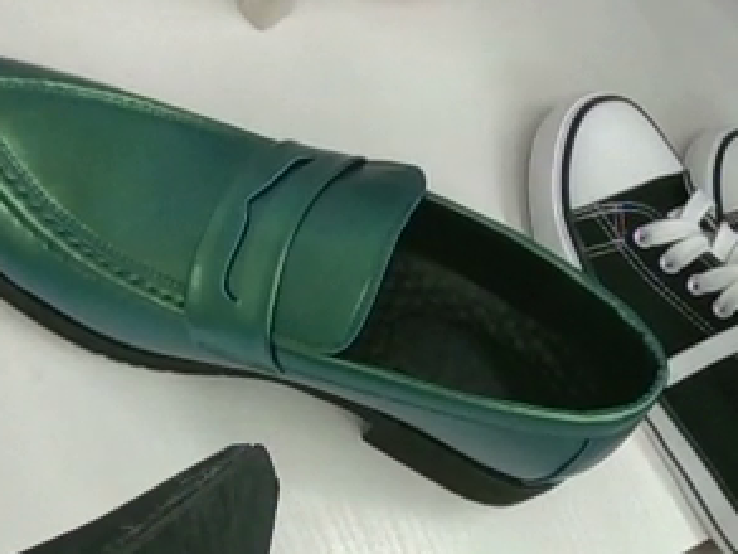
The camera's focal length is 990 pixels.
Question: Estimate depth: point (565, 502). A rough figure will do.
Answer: 17 inches or so.

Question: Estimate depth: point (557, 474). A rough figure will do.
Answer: 14 inches or so.

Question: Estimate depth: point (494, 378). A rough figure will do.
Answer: 15 inches or so.

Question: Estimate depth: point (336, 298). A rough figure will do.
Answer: 13 inches or so.

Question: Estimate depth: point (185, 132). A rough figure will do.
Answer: 14 inches or so.

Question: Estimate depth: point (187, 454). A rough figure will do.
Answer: 15 inches or so.

